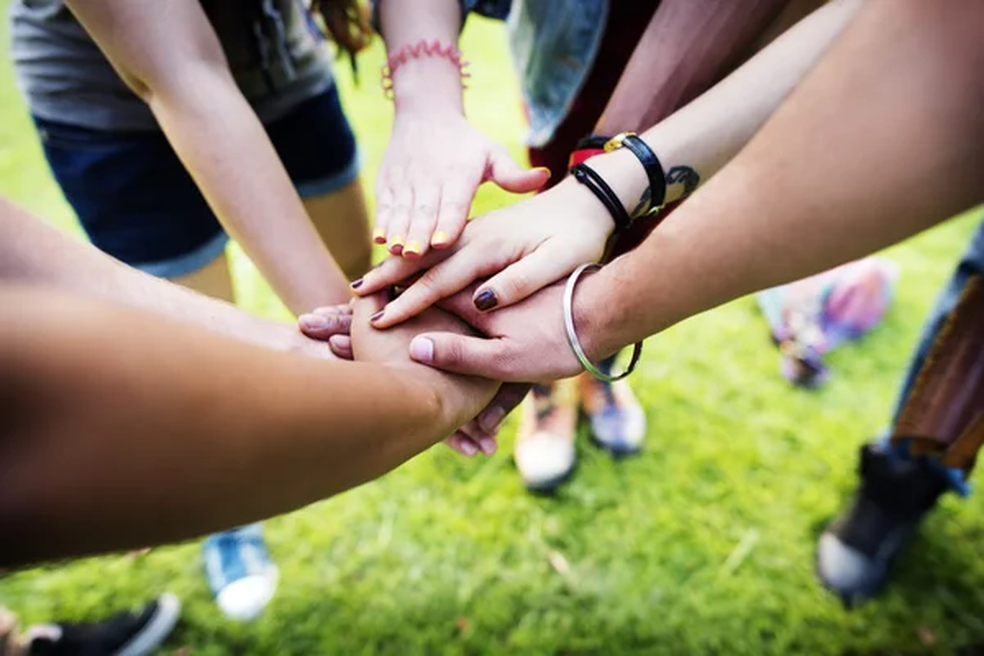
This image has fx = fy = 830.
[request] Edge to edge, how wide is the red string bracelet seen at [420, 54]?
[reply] 0.064m
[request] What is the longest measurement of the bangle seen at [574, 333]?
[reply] 0.081m
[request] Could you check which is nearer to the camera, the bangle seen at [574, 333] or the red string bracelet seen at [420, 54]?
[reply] The bangle
